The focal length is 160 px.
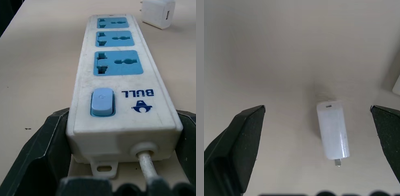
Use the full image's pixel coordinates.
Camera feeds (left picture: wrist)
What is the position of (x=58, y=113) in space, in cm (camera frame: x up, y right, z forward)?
(-0.8, -2.0, 8.3)

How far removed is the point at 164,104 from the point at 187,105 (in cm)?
5.5

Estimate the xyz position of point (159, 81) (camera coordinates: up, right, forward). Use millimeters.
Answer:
(10, 37, 93)

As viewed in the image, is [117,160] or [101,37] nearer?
[117,160]

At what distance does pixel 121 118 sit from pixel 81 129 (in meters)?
0.019

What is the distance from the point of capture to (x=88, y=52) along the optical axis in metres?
0.125

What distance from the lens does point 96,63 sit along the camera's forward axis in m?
0.112

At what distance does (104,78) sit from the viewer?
99 mm

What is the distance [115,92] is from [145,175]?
44mm

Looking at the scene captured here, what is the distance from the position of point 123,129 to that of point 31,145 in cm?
3.8

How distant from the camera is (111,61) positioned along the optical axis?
0.112m

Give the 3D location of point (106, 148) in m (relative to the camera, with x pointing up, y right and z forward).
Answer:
(-0.025, 0.004, 0.079)

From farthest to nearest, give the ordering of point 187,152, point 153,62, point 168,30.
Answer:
1. point 168,30
2. point 153,62
3. point 187,152

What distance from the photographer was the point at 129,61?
4.53 inches

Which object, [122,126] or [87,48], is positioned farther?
[87,48]

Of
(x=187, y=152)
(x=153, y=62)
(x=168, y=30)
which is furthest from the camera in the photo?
(x=168, y=30)

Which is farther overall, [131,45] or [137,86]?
[131,45]

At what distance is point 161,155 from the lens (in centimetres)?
8.3

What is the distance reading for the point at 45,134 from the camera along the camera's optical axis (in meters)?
0.068

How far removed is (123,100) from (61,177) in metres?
0.046

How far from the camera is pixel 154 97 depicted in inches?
3.28

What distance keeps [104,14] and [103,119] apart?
0.155m

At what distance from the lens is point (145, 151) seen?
0.078 m
